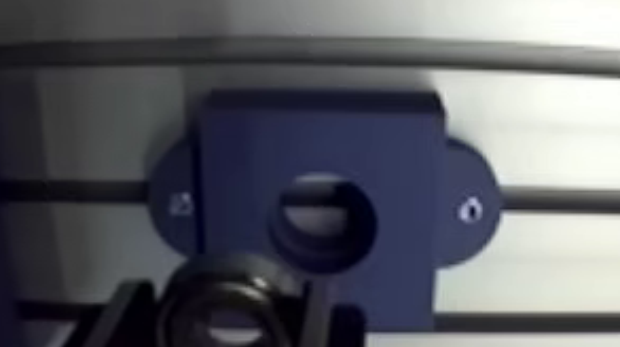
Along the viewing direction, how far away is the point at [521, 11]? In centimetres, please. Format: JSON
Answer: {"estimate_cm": 25.2}
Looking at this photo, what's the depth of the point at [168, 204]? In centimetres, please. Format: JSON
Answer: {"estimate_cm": 27.3}
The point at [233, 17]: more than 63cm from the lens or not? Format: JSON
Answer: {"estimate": false}
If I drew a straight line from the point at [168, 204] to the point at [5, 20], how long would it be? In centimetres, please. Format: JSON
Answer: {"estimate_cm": 8.6}
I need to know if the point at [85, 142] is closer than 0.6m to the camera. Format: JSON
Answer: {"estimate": true}
